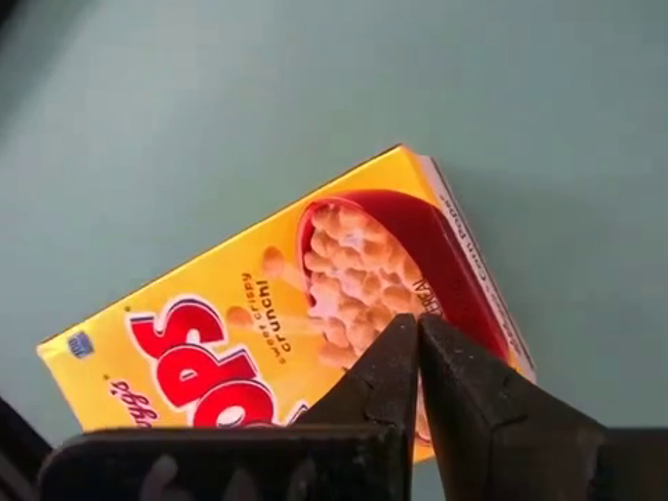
### Say the depth of the flat yellow box near (251, 334). Reply in plain English.
Depth: 0.118m.

### How far into the scene is the surface at (540, 166), counting from the camera? Reply in plain English.
Around 0.123m.

### please estimate depth for the surface at (350, 54)
Reply in plain English.
0.133m.

### How far does the surface at (138, 331) lie from the point of view of this shot? Reply in plain English.
The camera is 0.124m from the surface at (138, 331).

### Checking: how far is the flat yellow box near (251, 334) from the surface at (540, 166)? Reply in plain English.
0.092m

### Could you figure out which of the surface at (14, 112) and the surface at (656, 134) is farther away? Reply in plain English.
I think the surface at (14, 112).

### What depth would a depth sensor at the camera report for the surface at (355, 262)? Reply in plain English.
Roughly 0.111m.

